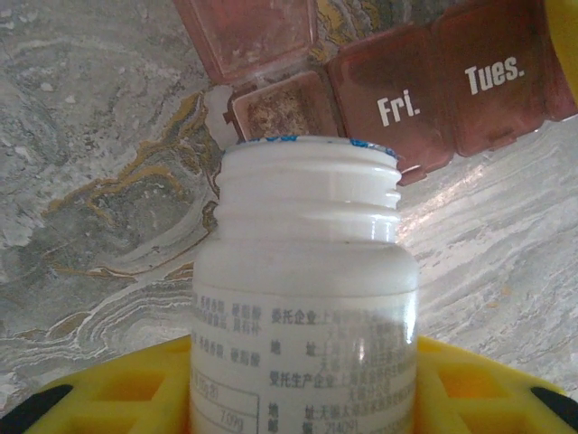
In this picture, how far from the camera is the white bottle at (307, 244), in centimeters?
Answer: 5.9 centimeters.
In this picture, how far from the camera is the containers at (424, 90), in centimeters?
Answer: 9.3 centimeters.
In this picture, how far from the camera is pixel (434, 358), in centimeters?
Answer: 7.3 centimeters.
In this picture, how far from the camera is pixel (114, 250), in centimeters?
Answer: 11.9 centimeters.
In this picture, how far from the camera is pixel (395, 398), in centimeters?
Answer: 6.1 centimeters.
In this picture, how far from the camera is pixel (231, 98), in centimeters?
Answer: 9.1 centimeters.
